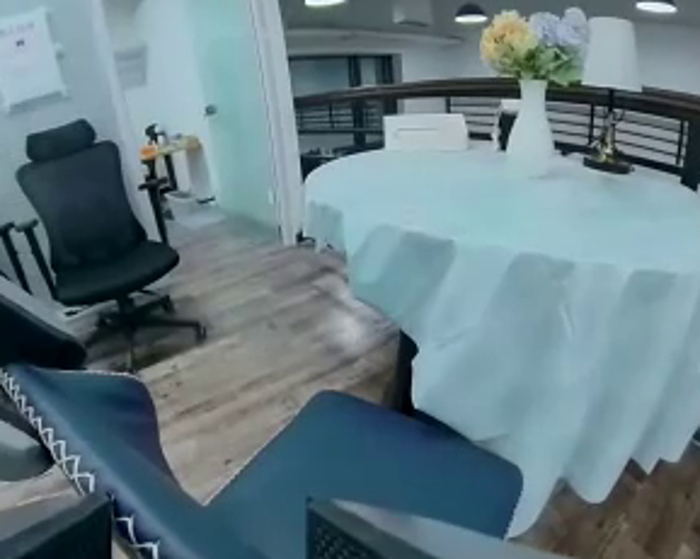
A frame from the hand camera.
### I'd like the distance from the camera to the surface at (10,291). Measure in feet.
0.5ft

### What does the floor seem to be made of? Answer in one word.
Wood

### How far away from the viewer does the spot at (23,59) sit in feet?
3.8ft

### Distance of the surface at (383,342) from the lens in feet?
5.1ft

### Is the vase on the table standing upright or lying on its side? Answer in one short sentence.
The vase is standing upright.

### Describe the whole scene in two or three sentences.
This is an indoor space with a round table draped in a pale cloth, holding flowers and a lamp in front of a dark railing. A black office chair on wheels stands to the left near a doorway, and a dark blue seat with pale zigzag stitching is in the foreground. Round lights hang from the ceiling in the background.

